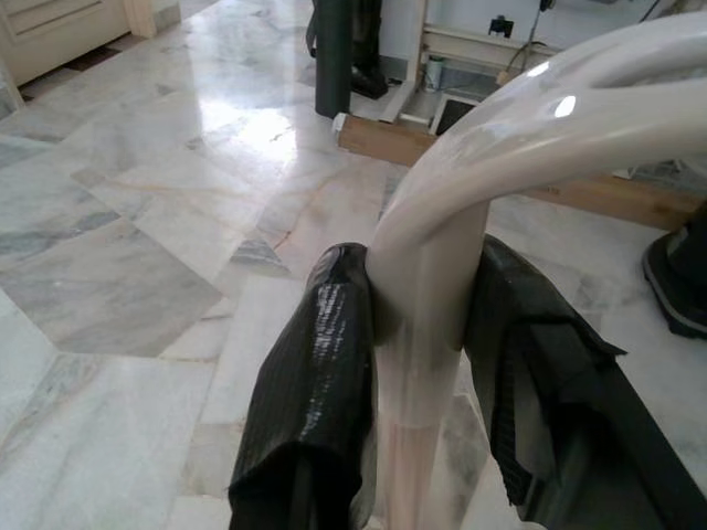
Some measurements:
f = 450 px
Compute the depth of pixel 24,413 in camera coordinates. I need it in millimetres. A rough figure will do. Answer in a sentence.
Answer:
The camera is 797 millimeters from pixel 24,413.
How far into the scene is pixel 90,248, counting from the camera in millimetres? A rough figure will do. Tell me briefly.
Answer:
Approximately 1060 millimeters.
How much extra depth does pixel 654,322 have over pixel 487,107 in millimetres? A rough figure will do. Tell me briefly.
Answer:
Around 930 millimeters, I think.
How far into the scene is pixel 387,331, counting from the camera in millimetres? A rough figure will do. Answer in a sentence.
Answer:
I'd estimate 88 millimeters.
